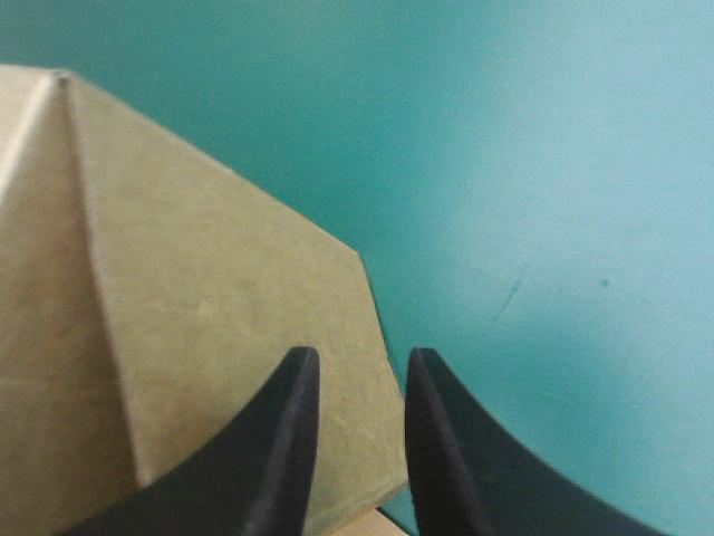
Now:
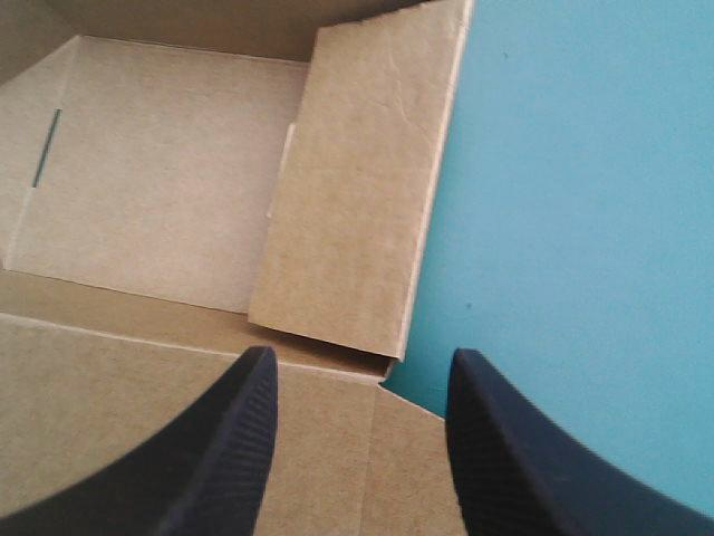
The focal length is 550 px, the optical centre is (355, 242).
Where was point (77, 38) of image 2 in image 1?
out of view
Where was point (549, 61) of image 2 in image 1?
out of view
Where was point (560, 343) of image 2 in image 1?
out of view
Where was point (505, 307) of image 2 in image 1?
[655, 283]
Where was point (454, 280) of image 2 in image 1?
[578, 237]
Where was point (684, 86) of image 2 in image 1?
out of view
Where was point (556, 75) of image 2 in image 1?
out of view
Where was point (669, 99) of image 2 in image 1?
out of view
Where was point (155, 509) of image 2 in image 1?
on the gripper
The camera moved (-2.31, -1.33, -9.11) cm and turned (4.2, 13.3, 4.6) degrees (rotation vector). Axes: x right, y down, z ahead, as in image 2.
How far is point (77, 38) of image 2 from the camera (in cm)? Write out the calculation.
Same point in image 1: out of view, so can't triangulate
Depth: about 40.9 cm
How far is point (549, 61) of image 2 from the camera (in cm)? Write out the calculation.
Same point in image 1: out of view, so can't triangulate
Depth: about 36.6 cm
